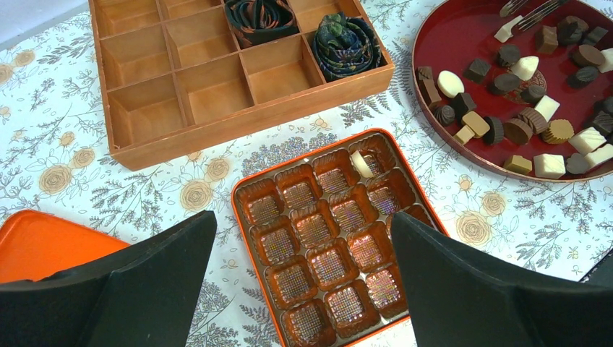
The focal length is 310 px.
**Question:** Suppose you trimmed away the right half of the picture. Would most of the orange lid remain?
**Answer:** yes

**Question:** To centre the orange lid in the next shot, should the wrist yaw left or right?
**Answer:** left

